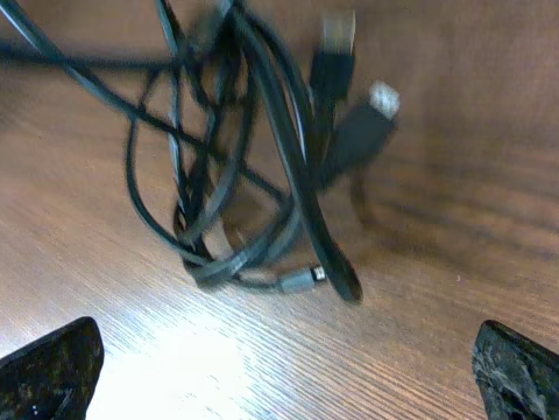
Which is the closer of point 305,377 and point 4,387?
point 4,387

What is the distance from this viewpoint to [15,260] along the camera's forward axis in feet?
1.204

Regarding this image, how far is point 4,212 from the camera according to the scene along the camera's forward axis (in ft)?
1.322

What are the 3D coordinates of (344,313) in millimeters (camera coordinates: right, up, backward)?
(29, -46, -170)

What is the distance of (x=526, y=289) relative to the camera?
5.23 inches

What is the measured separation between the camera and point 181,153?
0.242 metres

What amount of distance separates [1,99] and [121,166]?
300 millimetres

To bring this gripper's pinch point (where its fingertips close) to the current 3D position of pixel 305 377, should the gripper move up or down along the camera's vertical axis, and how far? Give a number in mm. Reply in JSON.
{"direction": "down", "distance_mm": 43}

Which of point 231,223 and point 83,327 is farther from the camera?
point 231,223

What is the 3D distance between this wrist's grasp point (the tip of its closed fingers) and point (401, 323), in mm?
79

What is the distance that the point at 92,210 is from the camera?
1.000 ft

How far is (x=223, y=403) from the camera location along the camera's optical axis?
0.199 metres

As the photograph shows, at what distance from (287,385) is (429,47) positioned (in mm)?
171

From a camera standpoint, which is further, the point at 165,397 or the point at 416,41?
the point at 165,397

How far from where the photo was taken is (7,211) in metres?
0.398

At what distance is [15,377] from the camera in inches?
2.66

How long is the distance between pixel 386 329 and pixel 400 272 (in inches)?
0.97

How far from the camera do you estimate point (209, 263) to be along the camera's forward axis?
0.207m

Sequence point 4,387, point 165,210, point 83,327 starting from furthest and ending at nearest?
1. point 165,210
2. point 83,327
3. point 4,387

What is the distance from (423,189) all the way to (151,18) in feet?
0.873

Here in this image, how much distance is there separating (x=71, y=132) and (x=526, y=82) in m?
0.354

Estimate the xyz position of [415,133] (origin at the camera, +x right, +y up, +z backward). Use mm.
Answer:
(60, 34, -166)

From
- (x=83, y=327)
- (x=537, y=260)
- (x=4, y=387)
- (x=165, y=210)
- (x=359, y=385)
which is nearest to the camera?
(x=4, y=387)

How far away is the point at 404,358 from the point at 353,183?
7.9 centimetres

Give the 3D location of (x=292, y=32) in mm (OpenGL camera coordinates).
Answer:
(8, 103, -218)

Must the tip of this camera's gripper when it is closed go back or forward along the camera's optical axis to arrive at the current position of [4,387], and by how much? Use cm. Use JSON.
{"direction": "back", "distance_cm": 3.0}

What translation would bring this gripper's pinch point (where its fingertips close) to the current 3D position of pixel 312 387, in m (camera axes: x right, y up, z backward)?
(0.014, -0.047, -0.078)
